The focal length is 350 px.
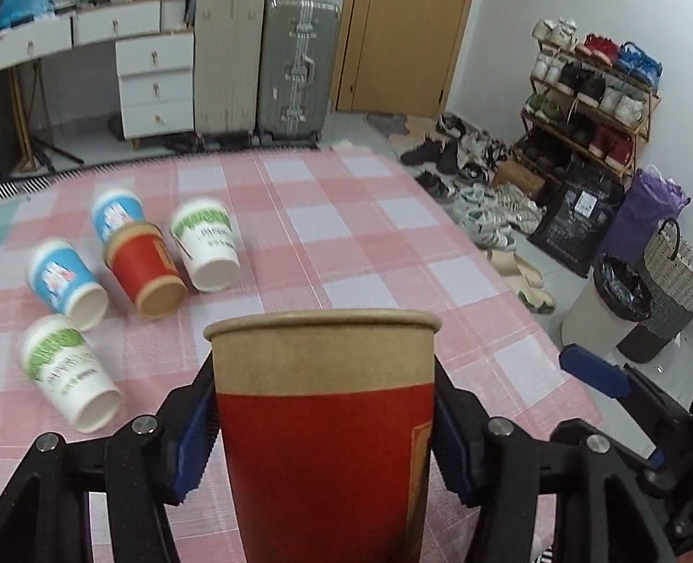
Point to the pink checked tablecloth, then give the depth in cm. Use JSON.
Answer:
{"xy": [361, 248], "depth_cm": 46.7}

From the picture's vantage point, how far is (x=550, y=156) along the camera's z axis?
62.07 inches

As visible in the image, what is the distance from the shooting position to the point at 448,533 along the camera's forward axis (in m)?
0.231

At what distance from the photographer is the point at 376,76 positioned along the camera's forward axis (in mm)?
2117

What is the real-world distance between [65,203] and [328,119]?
1.912 metres

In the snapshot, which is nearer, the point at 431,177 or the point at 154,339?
the point at 154,339

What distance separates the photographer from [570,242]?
4.396 ft

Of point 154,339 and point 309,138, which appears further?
point 309,138

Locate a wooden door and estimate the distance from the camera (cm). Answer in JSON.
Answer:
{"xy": [407, 7], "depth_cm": 180.0}

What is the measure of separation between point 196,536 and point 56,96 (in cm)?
223.8

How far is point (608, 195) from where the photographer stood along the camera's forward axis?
1220mm

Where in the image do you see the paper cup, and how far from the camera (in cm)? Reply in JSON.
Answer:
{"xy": [326, 467], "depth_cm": 7.5}

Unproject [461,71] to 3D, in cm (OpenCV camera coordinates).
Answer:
(92.1, -160.3, 228.9)

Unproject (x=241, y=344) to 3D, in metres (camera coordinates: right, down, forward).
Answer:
(-0.025, 0.015, 0.082)

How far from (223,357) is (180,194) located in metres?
0.477

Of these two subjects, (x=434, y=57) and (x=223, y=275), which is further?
(x=434, y=57)

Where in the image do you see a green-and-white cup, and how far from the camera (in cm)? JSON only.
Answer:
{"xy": [68, 375], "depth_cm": 20.3}

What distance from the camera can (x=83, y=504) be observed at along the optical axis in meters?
0.055

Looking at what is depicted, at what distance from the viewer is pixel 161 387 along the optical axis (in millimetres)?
278

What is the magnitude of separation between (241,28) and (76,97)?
1104 millimetres

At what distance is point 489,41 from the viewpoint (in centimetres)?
194.4

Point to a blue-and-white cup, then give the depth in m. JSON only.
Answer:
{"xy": [68, 288], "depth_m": 0.260}
